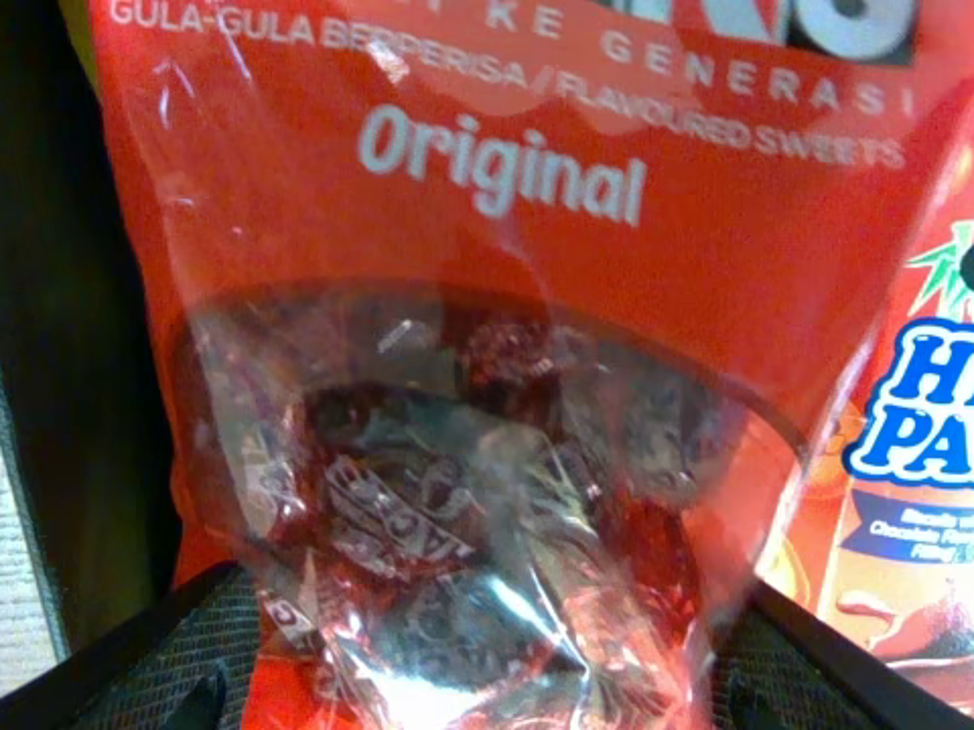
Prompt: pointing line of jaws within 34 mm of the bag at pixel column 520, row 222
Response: no

